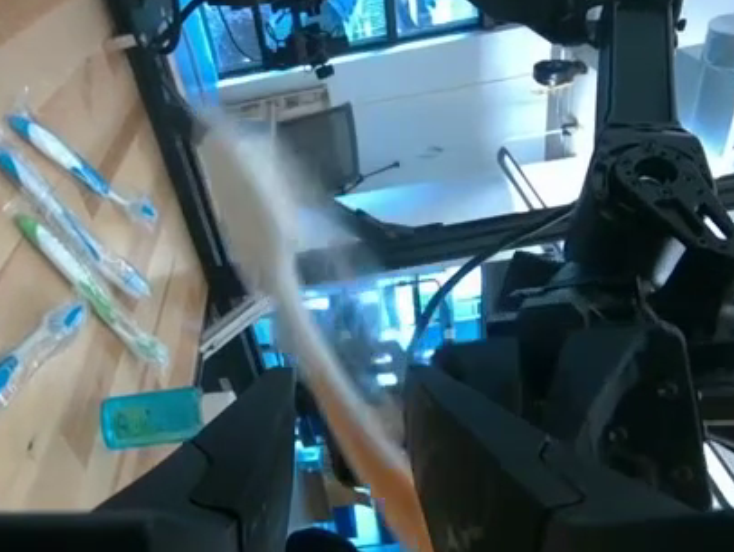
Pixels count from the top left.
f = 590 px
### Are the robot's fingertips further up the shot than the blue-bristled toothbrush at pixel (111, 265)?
No.

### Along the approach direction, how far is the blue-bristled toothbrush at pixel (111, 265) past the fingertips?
319 millimeters forward.

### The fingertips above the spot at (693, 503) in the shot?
Yes.

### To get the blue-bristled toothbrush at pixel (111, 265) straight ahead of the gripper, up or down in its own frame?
The gripper should go down.

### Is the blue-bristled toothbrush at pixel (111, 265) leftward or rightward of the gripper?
Easy: left.

